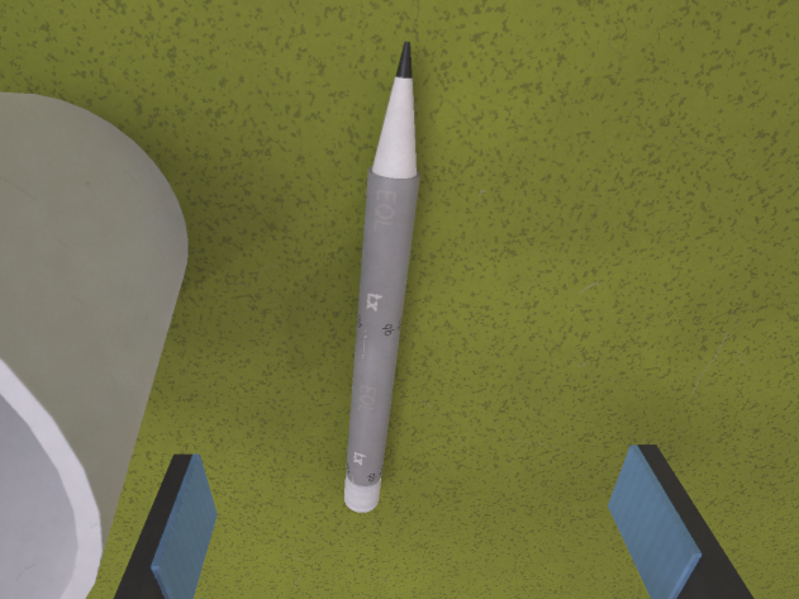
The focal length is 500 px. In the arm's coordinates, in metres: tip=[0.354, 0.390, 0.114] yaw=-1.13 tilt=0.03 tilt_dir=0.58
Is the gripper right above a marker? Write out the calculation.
Marker: at (381, 290)
Spot straight below the gripper: (406, 392)
Offset right in the image ≈ -0.009 m
Offset up in the image ≈ 0.043 m
Image right, in the arm's axes = (cos(yaw), sin(yaw)) = (cos(-1.13), sin(-1.13)) = (0.427, -0.904)
Image up, in the arm's axes = (-sin(yaw), cos(yaw)) = (0.904, 0.427)
Move = offset right × image right + offset up × image up = -0.009 × (0.427, -0.904) + 0.043 × (0.904, 0.427) = (0.035, 0.026) m
New position = tip + move = (0.354, 0.390) + (0.035, 0.026) = (0.389, 0.416) m
Length of the move = √(0.035² + 0.026²) = 0.044 m
Lined up (within 0.02 m)? 0.044 ≥ 0.02, so no
